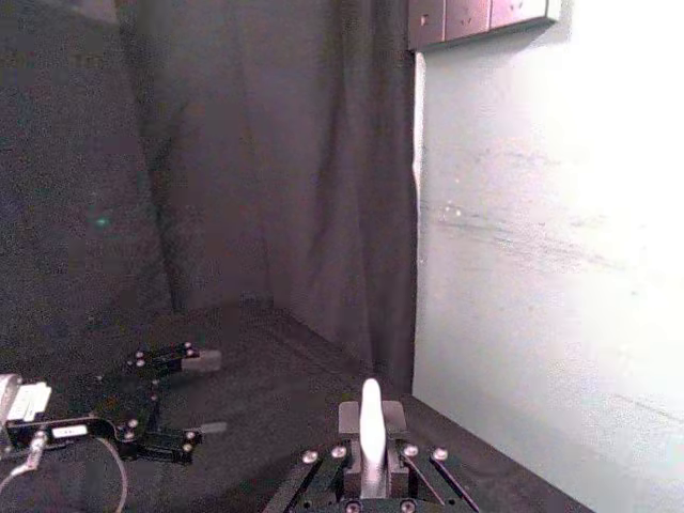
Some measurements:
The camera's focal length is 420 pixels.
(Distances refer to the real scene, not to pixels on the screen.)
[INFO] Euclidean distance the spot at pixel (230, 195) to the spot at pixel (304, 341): 31.3 cm
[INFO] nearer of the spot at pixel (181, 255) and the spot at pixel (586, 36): the spot at pixel (586, 36)
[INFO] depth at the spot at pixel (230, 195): 79.4 cm
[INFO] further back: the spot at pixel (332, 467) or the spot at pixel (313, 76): the spot at pixel (313, 76)
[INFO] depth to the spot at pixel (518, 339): 74.0 cm
